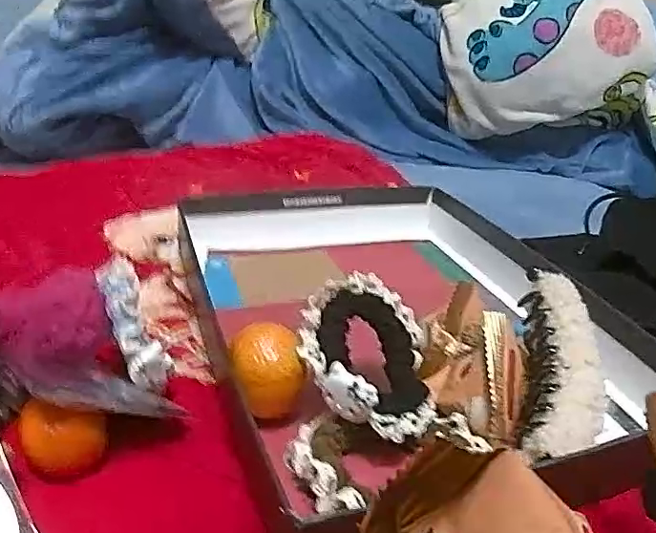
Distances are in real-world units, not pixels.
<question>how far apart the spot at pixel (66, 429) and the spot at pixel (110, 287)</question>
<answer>Estimated: 2.6 in.</answer>
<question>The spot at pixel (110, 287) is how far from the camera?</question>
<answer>Around 9.7 in.</answer>
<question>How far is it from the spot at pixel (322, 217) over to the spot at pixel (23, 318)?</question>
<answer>I get 10.2 in.</answer>
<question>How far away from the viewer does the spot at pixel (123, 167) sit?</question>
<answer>About 25.0 in.</answer>
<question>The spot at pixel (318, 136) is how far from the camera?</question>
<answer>Roughly 29.5 in.</answer>
